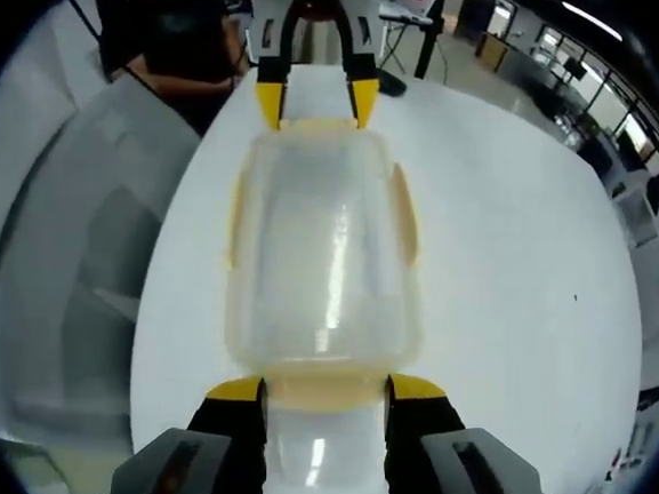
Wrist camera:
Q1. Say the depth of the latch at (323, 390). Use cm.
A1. I'd estimate 10.3 cm.

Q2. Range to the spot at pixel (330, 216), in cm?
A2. 19.4 cm.

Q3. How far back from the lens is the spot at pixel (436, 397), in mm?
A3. Roughly 76 mm from the viewpoint.

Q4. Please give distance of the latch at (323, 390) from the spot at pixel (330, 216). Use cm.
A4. The distance is about 13.1 cm.

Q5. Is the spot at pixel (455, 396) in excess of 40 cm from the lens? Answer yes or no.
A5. No.

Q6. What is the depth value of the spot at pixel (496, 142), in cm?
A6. Estimated at 35.3 cm.

